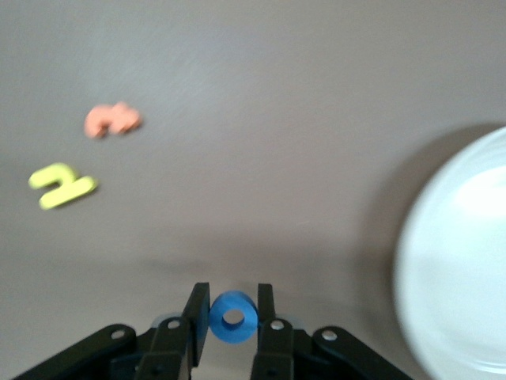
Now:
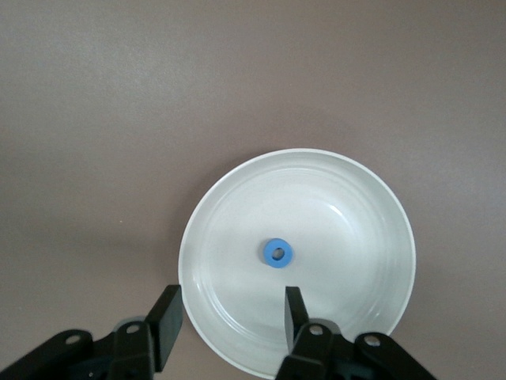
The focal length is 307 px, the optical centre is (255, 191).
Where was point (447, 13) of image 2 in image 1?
out of view
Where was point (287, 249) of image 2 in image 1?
out of view
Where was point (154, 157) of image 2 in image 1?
[344, 140]
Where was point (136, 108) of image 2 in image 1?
[321, 79]
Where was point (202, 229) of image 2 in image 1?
[414, 229]
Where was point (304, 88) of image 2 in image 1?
out of view
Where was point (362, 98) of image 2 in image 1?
out of view
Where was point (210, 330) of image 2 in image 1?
[426, 357]
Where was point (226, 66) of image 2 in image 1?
[430, 21]
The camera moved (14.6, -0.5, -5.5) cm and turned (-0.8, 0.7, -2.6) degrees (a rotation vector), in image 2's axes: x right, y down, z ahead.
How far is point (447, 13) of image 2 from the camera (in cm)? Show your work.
In image 1: out of view, so can't triangulate
Depth ≈ 26.8 cm
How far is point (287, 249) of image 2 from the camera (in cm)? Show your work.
In image 1: out of view, so can't triangulate
Depth ≈ 26.8 cm
